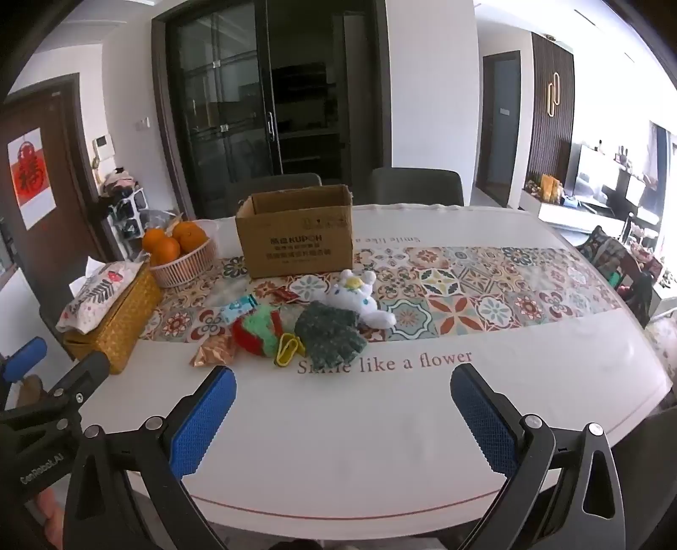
Input: Measure how far pixel (200, 236) and pixel (235, 149) are from each other.
[a] 104.9 inches
[b] 52.7 inches
Output: b
Input: Estimate the real-world distance between pixel (183, 417) and pixel (487, 89).
[a] 178.3 inches
[b] 834.2 inches
[c] 1804.2 inches
[d] 385.7 inches
Output: a
Input: Work out how far pixel (200, 236) is from the camera's viewpoint.
[a] 38.8 inches
[b] 69.1 inches
[c] 123.2 inches
[d] 21.7 inches
Output: d
Input: is pixel (235, 149) nearer to camera compared to pixel (248, 438)
[a] No
[b] Yes
Output: a
Input: Let me check the distance from pixel (242, 402) to pixel (557, 192).
[a] 208.4 inches
[b] 120.3 inches
Output: b
Input: i need the depth for pixel (487, 89)
[a] 56.9 inches
[b] 32.2 inches
[c] 100.7 inches
[d] 18.2 inches
Output: c
Input: Taking pixel (183, 417) as the reference, how far behind it is pixel (557, 192) in depth?
[a] 70.9 inches
[b] 202.2 inches
[c] 119.7 inches
[d] 341.6 inches
Output: a
